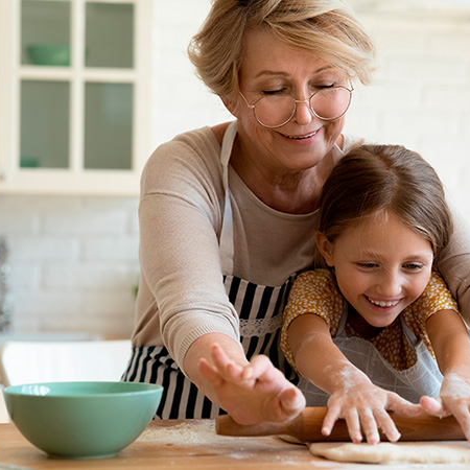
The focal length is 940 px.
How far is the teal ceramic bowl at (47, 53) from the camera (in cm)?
295.9
